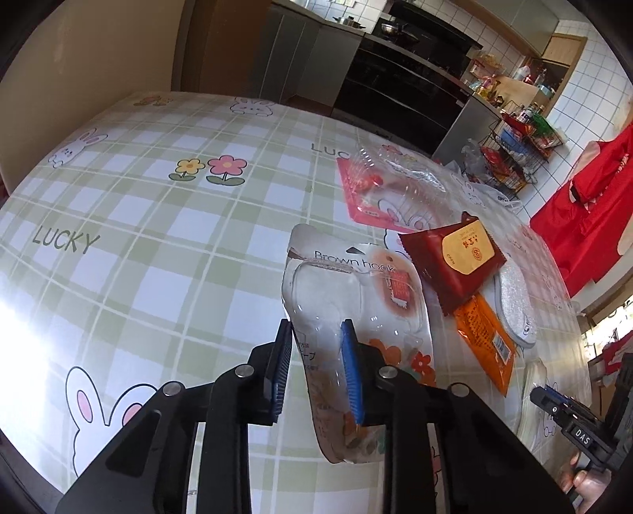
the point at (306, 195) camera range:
23.4 cm
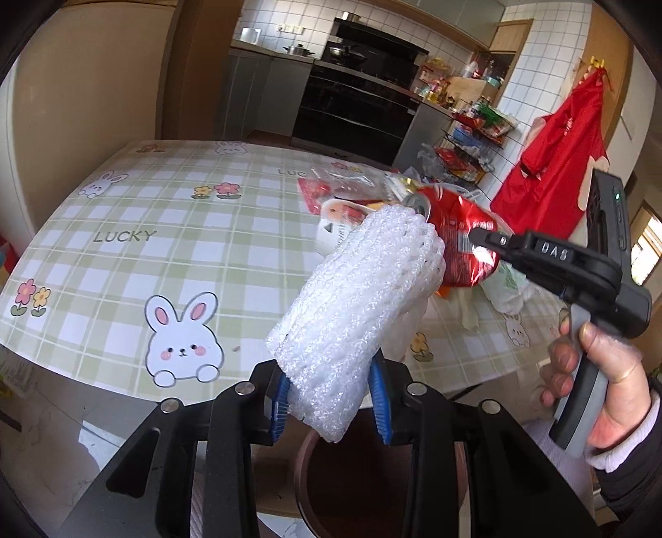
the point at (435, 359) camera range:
25.5 cm
